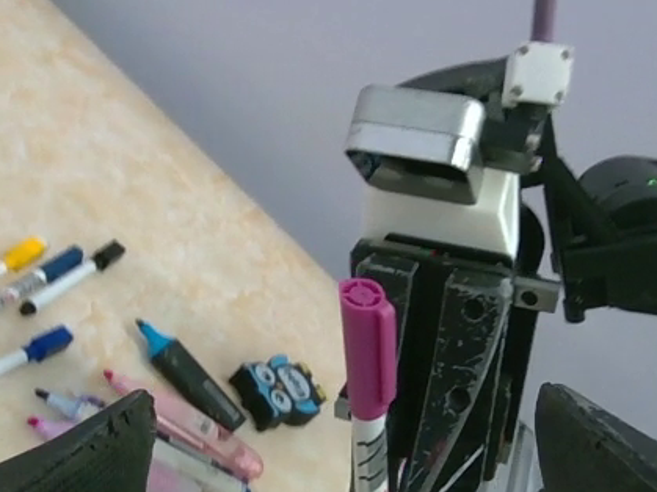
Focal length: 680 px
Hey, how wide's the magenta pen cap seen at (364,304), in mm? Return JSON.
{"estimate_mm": 13}

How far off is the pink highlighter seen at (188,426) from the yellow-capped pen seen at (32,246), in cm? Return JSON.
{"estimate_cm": 15.5}

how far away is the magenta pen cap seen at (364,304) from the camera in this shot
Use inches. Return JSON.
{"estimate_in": 6.7}

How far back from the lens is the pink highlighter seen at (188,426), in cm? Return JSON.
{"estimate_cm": 42.2}

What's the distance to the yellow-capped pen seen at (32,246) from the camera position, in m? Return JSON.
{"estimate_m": 0.435}

